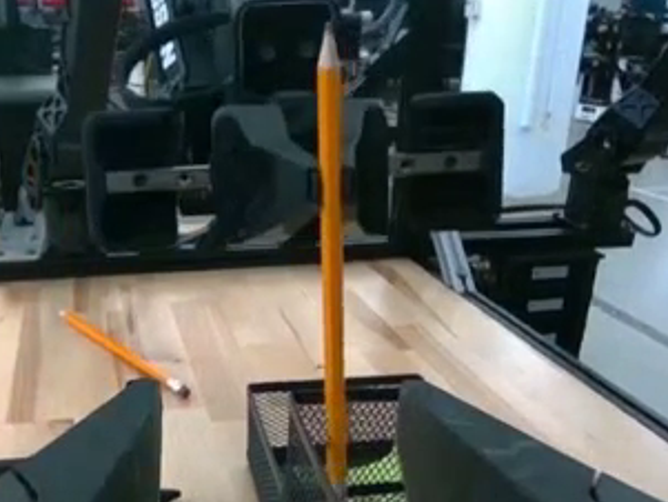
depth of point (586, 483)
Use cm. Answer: 7.6 centimeters
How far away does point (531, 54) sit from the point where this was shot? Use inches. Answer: 136.7 inches
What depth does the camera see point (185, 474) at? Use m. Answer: 0.367 meters
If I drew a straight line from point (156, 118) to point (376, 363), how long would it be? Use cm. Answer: 29.1 centimeters
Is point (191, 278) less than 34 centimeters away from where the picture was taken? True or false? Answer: False
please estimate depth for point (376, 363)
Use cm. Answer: 54.1 centimeters
